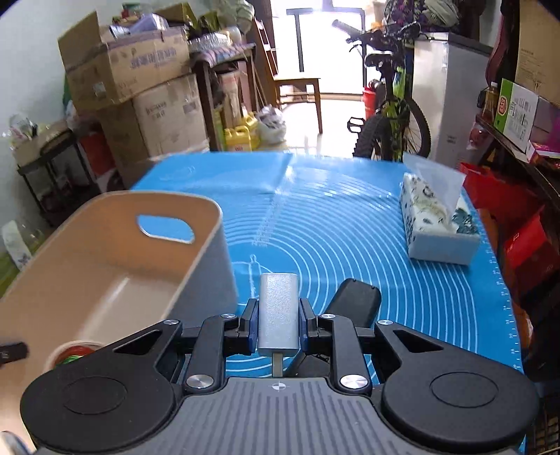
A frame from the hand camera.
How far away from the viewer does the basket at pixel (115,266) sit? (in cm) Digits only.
30.6
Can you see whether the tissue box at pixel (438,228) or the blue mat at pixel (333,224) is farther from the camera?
blue mat
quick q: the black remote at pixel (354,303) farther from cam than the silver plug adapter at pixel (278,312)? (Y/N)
Y.
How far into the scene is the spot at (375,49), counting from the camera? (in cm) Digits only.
97.8
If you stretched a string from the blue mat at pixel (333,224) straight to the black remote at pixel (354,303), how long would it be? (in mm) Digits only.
144
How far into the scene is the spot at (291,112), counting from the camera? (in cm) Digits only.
220.1
